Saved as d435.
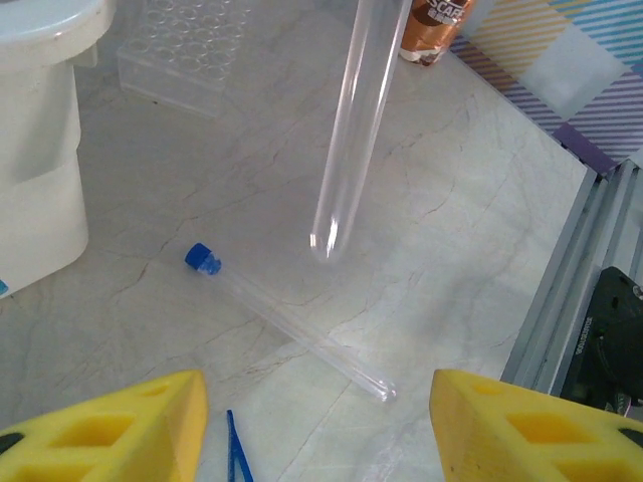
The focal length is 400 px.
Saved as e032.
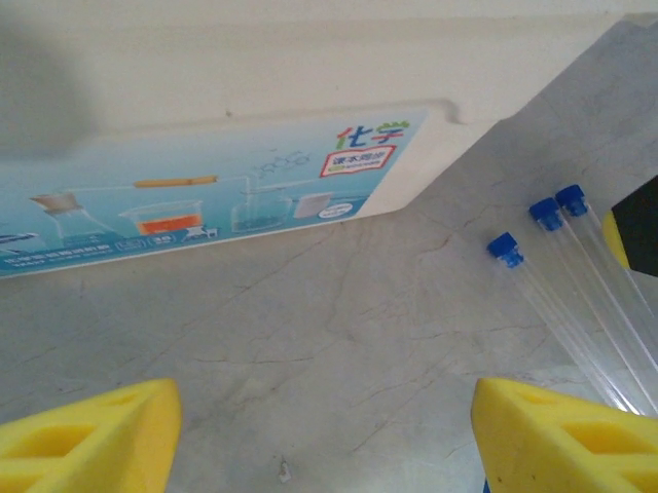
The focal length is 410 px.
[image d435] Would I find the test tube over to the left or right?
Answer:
Left
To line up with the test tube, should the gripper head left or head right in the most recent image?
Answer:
Right
